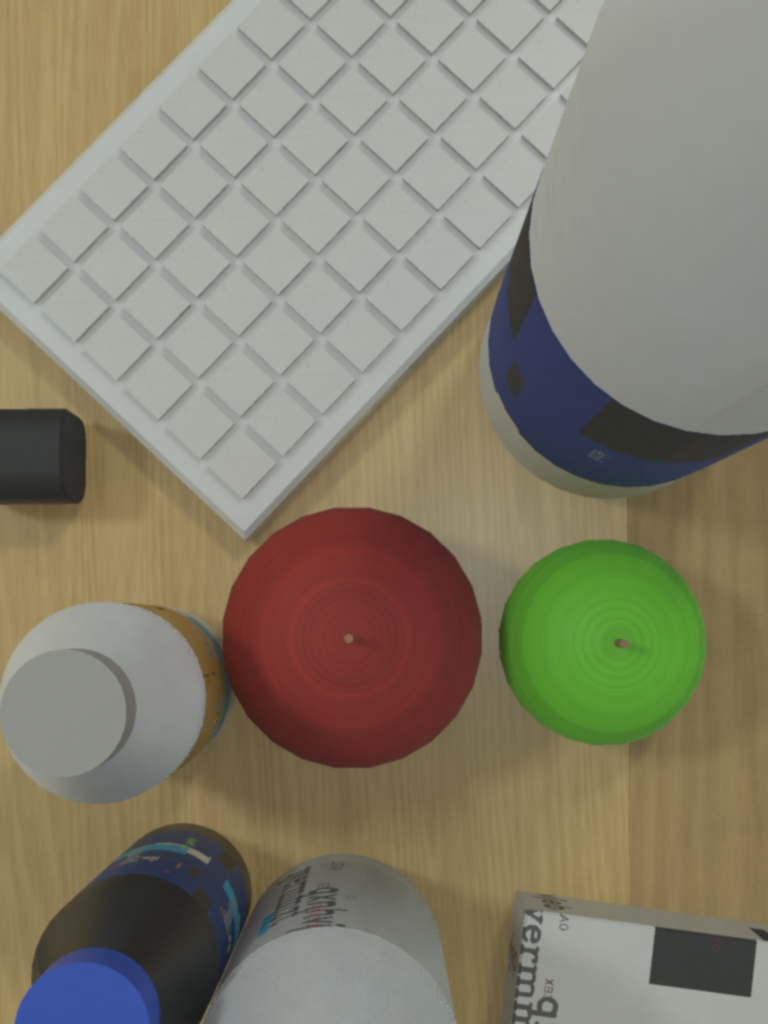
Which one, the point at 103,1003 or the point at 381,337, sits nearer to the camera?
the point at 103,1003

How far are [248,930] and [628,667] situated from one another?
5.25 inches

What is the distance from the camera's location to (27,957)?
1.430ft

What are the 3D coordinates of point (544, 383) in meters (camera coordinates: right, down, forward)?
(0.041, -0.032, 0.334)

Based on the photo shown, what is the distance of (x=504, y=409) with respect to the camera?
1.338ft

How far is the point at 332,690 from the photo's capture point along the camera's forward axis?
0.372 m

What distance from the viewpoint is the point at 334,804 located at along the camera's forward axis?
0.440 m

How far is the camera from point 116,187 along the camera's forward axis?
43.9 cm

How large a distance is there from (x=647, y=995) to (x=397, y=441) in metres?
0.194

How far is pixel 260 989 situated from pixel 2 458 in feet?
0.624

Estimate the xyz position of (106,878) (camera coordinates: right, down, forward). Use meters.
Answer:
(-0.074, 0.097, 0.351)

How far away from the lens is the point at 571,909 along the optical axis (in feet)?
1.368

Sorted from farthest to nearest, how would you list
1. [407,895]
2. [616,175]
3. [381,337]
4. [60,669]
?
[381,337], [407,895], [60,669], [616,175]

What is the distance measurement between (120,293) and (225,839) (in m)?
0.184

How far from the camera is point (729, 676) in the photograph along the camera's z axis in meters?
0.443

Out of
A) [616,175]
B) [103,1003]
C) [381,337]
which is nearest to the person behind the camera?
[616,175]

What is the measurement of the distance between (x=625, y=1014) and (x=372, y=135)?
0.960ft

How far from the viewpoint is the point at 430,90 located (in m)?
0.442

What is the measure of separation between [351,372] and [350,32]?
4.53 inches

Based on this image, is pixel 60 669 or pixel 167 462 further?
pixel 167 462

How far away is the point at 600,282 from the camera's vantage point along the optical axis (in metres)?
0.242

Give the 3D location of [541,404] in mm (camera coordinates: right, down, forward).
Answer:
(42, -29, 353)

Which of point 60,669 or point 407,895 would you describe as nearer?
point 60,669
